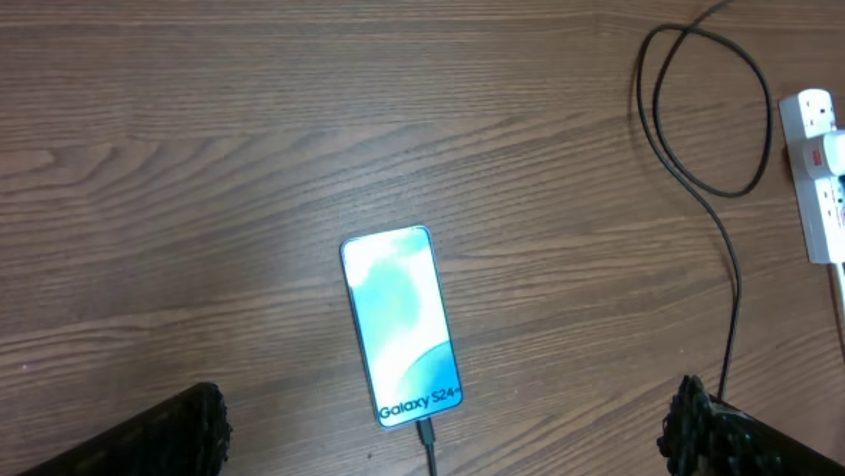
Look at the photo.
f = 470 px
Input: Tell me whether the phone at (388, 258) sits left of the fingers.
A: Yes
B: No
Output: A
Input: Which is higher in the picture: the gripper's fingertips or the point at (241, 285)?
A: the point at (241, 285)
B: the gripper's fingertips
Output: A
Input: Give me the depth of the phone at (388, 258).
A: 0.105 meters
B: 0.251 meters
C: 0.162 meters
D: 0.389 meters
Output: D
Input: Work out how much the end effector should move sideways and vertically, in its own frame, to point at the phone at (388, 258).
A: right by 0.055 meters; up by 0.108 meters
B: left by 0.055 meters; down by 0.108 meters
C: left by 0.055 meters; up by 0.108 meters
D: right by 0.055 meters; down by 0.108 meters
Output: B
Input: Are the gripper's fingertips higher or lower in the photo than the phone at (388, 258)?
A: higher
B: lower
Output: B
